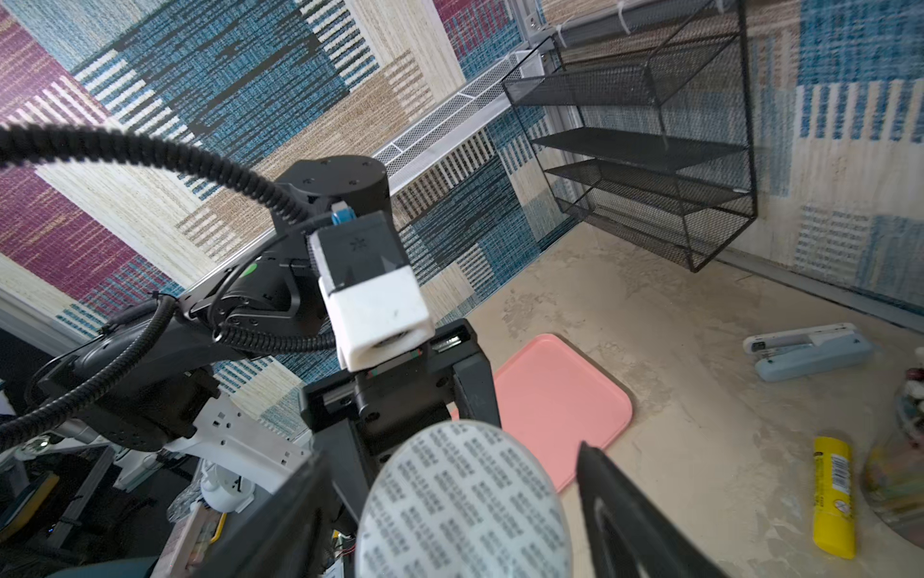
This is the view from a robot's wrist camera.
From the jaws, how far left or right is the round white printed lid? 0.4 cm right to line up with the round white printed lid.
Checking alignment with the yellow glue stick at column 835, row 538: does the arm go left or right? Right, I think.
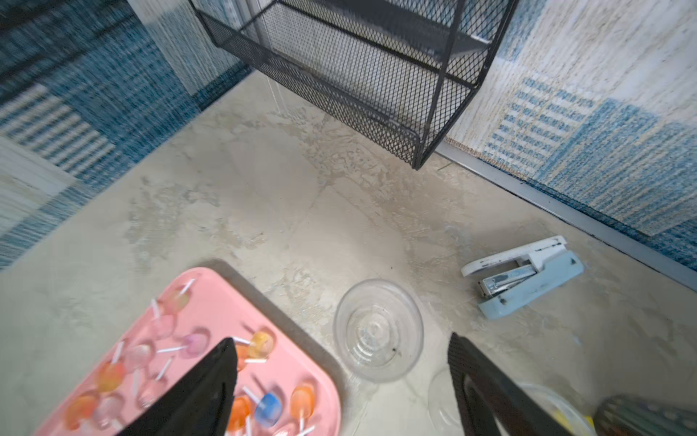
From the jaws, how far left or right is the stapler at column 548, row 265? 19.4 cm right to line up with the stapler.
